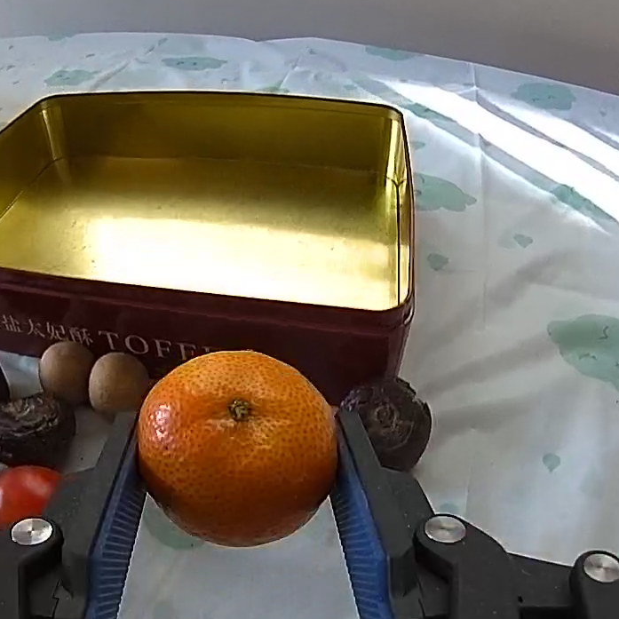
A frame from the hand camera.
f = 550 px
Query: 2 cm of clearance, enough for the orange at column 238, row 455? Answer yes or no.
Result: No
Query: Which one is closer to the lens, the orange at column 238, row 455 or the red tomato at column 20, row 491, in this image?
Result: The orange
